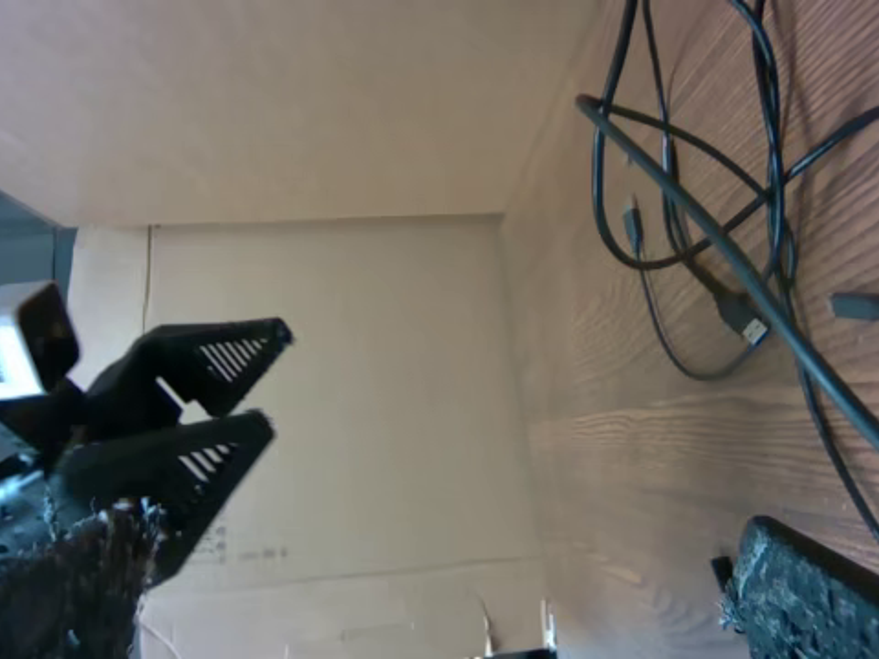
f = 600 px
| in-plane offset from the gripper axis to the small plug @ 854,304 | right: 19 cm; down: 4 cm |
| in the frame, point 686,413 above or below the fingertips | above |
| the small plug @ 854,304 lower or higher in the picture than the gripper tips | higher |
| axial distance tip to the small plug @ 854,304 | 19 cm |
